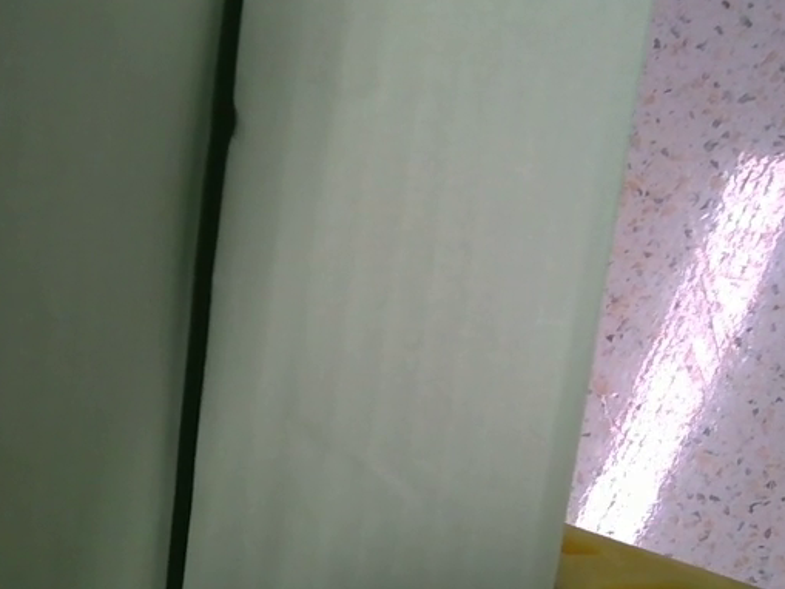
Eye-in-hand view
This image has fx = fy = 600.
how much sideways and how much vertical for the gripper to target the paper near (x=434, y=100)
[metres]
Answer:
Slide 0.007 m right and 0.065 m up.
